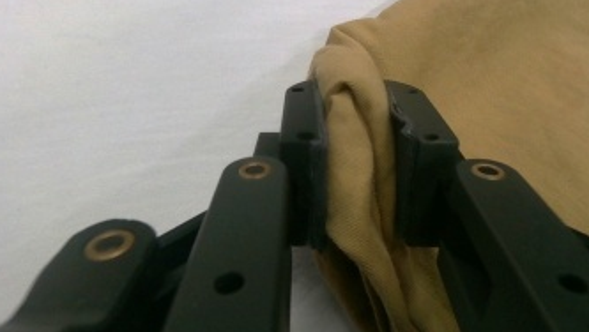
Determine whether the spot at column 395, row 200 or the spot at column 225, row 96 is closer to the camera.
The spot at column 395, row 200
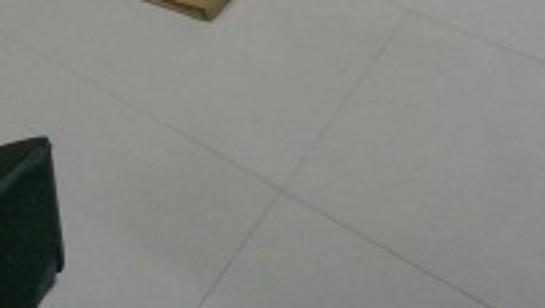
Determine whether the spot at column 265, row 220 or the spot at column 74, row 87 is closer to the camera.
The spot at column 265, row 220
